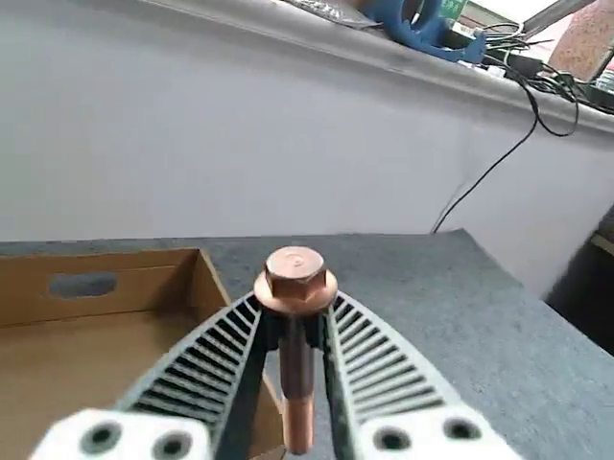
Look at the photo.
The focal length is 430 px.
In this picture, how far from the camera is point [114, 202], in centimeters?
45.0 centimeters

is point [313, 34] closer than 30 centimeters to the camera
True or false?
false

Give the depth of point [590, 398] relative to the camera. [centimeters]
47.7 centimeters

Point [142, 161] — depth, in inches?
17.3 inches

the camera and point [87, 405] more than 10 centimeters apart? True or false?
true

